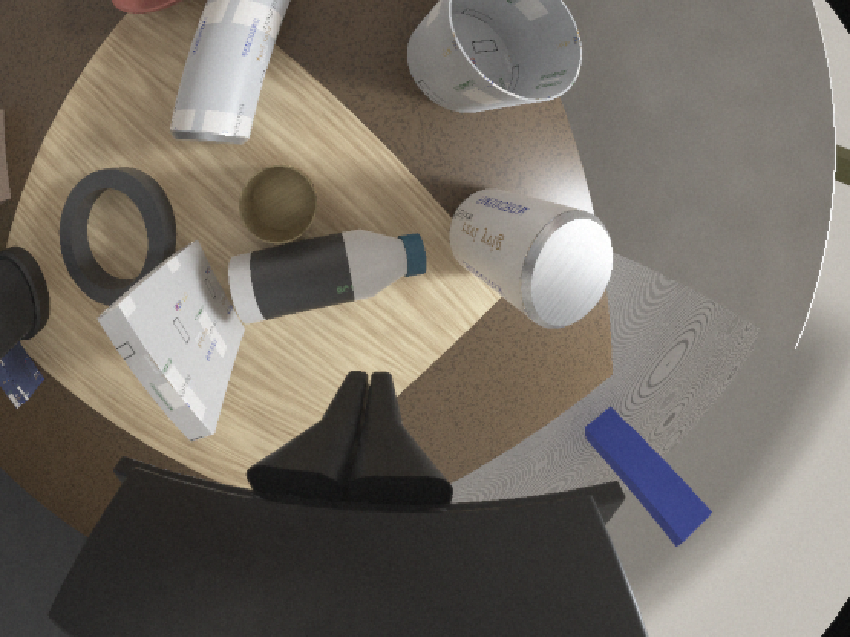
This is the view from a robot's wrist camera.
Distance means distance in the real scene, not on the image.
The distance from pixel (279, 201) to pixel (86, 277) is 16.8 cm.
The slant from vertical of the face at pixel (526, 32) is 1°.
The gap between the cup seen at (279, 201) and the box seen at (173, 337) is 4.9 cm.
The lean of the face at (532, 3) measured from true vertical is 1°.
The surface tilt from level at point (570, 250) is 0°.
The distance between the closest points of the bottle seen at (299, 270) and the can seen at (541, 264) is 3.1 cm.
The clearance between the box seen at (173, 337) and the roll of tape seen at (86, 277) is 0.4 cm.
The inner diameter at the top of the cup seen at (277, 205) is 4.6 cm.
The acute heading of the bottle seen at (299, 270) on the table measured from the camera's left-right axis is 4°.
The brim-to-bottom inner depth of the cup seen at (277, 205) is 3.9 cm.
